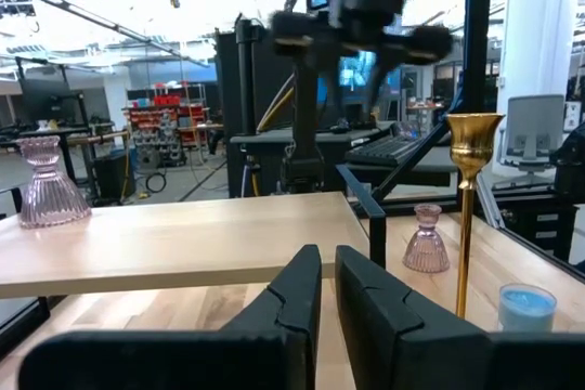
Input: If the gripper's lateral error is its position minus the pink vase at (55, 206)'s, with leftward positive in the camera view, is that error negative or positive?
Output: Negative.
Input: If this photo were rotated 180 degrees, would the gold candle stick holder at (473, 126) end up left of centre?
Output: Yes.
